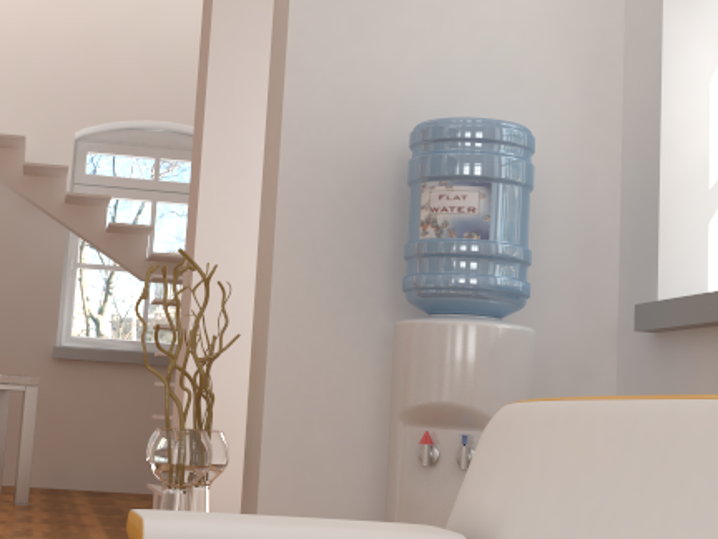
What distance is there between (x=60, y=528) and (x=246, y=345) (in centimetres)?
132

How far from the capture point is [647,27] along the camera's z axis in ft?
15.4

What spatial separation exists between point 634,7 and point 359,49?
0.91 metres

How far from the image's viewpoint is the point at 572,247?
4.77 m

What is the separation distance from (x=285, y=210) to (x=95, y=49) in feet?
22.1

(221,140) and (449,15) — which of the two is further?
(221,140)

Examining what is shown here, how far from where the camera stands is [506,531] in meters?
2.42

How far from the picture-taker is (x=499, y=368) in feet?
13.8

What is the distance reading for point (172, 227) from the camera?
13022 millimetres

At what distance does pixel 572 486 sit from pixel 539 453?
0.19 metres

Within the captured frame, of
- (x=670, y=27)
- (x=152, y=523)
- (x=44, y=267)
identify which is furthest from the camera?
(x=44, y=267)

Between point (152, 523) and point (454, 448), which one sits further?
point (454, 448)

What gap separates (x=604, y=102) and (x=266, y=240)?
1.19 m

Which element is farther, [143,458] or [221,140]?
[143,458]

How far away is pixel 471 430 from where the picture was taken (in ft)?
13.8

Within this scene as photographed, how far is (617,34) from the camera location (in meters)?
4.87

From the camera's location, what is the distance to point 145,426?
1074 centimetres

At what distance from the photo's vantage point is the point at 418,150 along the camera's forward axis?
14.4 ft

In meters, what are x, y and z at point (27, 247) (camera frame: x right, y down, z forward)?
(-2.43, -0.16, 10.67)

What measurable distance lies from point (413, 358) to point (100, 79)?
7.16 meters

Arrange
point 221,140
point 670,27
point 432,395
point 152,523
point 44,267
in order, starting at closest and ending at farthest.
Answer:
point 152,523, point 432,395, point 670,27, point 221,140, point 44,267

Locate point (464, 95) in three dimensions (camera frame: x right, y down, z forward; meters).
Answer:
(0.34, -0.56, 4.74)

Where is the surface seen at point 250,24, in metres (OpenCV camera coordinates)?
(-0.53, -1.20, 7.12)
